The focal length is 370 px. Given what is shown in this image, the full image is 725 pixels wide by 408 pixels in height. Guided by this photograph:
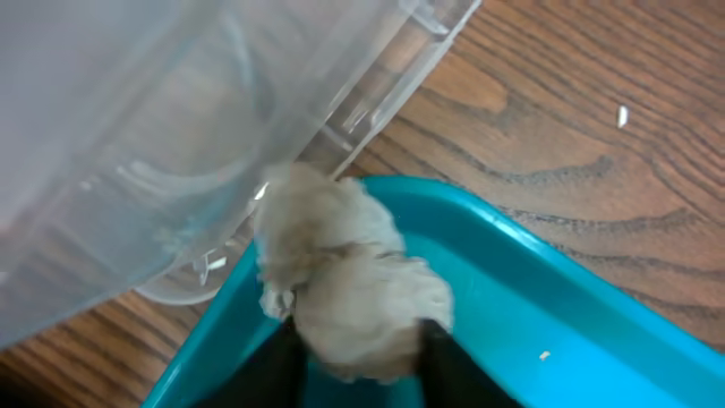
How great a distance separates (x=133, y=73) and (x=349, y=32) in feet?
0.236

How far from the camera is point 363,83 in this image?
0.387 feet

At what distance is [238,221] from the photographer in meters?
0.115

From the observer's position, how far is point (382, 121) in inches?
4.65

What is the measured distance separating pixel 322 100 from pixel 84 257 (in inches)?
3.65

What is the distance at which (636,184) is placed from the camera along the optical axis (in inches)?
4.59

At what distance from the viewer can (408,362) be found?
0.275 feet

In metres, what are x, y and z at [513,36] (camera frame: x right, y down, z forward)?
(0.049, -0.055, 0.119)

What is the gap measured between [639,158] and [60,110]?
188mm

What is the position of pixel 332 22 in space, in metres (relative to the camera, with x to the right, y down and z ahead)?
(-0.010, -0.059, 0.119)

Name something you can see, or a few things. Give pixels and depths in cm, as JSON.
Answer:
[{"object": "crumpled tissue wad", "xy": [339, 272], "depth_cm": 8.8}]

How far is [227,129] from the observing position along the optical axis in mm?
118

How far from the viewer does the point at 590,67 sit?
0.387ft

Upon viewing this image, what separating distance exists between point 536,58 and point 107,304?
161 millimetres

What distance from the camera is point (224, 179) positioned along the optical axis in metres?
0.117
